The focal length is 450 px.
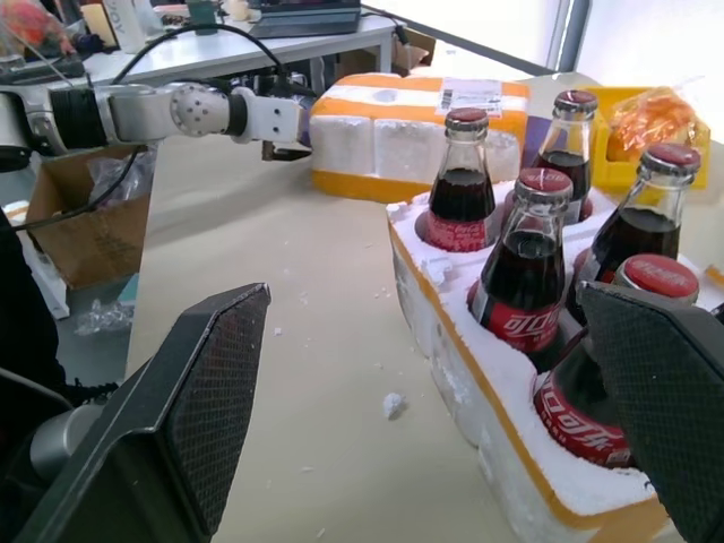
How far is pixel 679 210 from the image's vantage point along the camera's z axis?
25.0cm

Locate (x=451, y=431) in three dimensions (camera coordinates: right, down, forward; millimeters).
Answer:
(67, 115, 320)

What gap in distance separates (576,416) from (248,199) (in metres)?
0.479

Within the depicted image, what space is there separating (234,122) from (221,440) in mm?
502

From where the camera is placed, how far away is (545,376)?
0.774ft

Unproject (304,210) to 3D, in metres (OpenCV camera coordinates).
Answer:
(-0.066, -0.075, 0.552)

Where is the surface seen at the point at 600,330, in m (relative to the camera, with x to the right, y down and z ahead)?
(0.051, 0.013, 0.094)

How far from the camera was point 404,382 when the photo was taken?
0.356 m

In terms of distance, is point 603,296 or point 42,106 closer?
point 603,296

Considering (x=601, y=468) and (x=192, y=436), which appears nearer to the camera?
(x=192, y=436)

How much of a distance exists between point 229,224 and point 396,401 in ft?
1.025

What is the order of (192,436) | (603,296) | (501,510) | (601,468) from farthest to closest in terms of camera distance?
(501,510)
(601,468)
(603,296)
(192,436)

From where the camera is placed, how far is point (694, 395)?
66 mm

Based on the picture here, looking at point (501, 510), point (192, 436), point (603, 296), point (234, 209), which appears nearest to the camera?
point (192, 436)

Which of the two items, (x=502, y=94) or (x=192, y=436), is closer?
(x=192, y=436)

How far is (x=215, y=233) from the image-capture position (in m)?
0.526

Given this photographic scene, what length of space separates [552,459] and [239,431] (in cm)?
17.3

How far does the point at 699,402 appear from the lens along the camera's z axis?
6.6 cm

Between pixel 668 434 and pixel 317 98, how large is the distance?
56.3 centimetres

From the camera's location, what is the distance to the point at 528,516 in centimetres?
22.7

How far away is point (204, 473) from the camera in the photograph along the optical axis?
66 mm

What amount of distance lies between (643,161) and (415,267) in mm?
148

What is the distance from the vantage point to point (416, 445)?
0.315 meters
